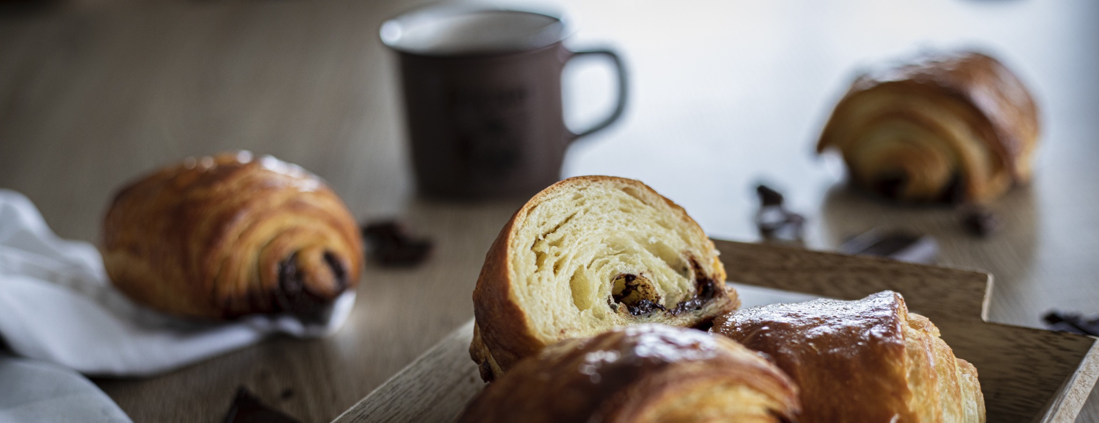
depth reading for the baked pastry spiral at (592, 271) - 424mm
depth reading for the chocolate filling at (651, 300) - 429mm
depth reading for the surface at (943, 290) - 463mm
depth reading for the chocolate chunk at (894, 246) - 588mm
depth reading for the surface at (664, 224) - 440mm
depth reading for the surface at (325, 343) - 560mm
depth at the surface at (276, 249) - 541mm
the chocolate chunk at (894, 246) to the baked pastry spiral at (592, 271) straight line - 211mm
